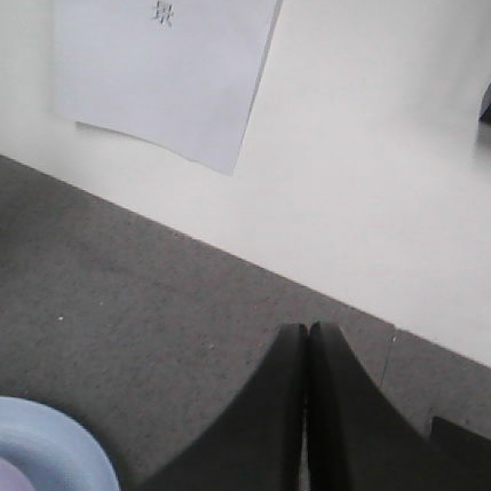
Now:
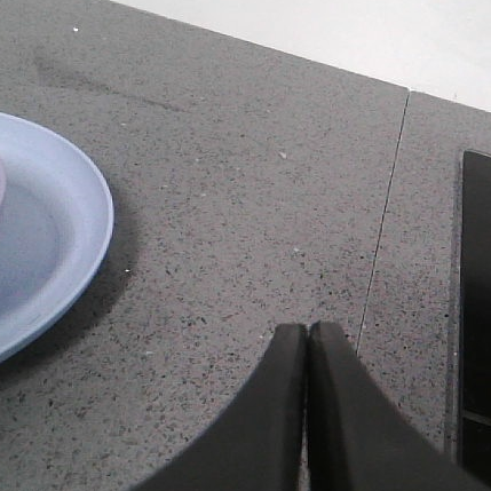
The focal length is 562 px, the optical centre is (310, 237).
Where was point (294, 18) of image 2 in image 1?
[301, 259]
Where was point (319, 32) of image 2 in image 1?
[322, 272]
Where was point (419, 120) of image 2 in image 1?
[399, 370]
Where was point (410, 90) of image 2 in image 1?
[396, 327]
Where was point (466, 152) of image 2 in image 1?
[434, 417]
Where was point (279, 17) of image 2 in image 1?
[289, 256]
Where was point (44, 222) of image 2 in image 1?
out of view
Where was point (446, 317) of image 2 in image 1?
out of view
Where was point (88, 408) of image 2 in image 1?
out of view
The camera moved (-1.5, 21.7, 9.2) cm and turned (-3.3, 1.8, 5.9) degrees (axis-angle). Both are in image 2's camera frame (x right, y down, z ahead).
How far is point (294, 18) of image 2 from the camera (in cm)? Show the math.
In image 1: (301, 259)
Lens distortion: small
Corrected for the turn = (301, 259) rotated by (3.3, -1.8, -5.9) degrees = (284, 228)
Shift in y = 228 - 18 = 210 px
Pixels from centre = 228 - 237 = -9 px
Depth = (focal length · move down - pixels from centre · move ahead) / shift = (562 · 21.7 - (-9) · 9.2) / 210 = (12195.4 - (-82.8)) / 210 = 12278.2 / 210 = 58.5 cm
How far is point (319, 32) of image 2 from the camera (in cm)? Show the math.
In image 1: (322, 272)
Lens distortion: small
Corrected for the turn = (322, 272) rotated by (3.3, -1.8, -5.9) degrees = (306, 239)
Shift in y = 239 - 32 = 207 px
Pixels from centre = 239 - 237 = 2 px
Depth = (focal length · move down - pixels from centre · move ahead) / shift = (562 · 21.7 - 2 · 9.2) / 207 = (12195.4 - 18.4) / 207 = 12177 / 207 = 58.8 cm
